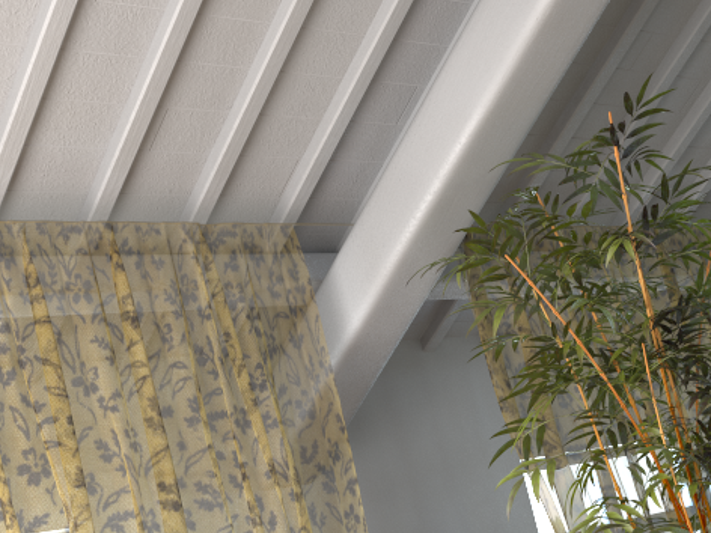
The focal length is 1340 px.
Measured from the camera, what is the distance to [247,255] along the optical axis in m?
10.6

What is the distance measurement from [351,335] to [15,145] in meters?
1.57

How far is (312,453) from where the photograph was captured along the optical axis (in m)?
10.2

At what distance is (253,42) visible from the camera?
4.86 metres

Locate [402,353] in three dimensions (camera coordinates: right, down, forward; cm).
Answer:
(24, 44, 674)

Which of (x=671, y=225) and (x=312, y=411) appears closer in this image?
(x=671, y=225)

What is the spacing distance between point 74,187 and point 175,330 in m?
5.90

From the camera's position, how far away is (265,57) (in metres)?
4.86

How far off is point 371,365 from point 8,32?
83.1 inches

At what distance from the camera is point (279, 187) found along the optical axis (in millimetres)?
5490

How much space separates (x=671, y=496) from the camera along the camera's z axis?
460cm

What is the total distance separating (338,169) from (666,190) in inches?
60.9

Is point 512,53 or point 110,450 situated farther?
point 110,450

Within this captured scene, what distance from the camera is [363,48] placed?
5097 mm

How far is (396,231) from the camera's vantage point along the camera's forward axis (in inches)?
205

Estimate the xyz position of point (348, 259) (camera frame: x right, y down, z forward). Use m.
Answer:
(-0.03, -0.03, 5.44)

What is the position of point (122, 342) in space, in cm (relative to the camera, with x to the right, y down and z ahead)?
(-185, 61, 1089)

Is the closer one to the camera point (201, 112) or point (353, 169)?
point (201, 112)

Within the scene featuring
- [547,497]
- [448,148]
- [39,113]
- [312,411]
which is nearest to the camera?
[39,113]

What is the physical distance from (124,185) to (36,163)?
381 mm

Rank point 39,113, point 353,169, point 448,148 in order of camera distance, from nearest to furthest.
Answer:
point 39,113
point 448,148
point 353,169

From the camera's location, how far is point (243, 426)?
9898 mm

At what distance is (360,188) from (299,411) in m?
4.77
